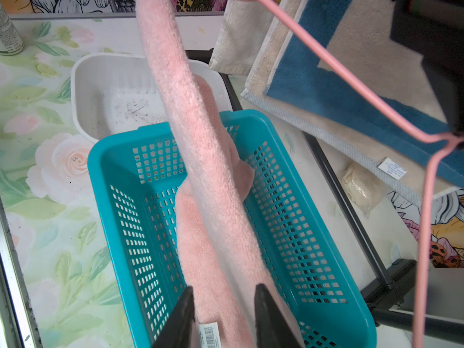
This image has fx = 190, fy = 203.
how much do we shift the wrist sideways to center the fingers on the basket located at (135, 163)
Report lengths in centimetres.

12.5 cm left

how much do we shift the wrist sideways to center the fingers on the pink towel located at (203, 150)
Report lengths in centimetres.

1.4 cm left

According to the camera on the gripper, do we move up or down to point at the pink towel located at (203, 150)?

up

How far must I push the gripper forward so the fingertips line up with the pink towel located at (203, 150), in centimetres?

5.2 cm

Tell me how much farther the gripper must advance to line up with the basket located at (135, 163). Report lengths in centimetres.

18.7 cm

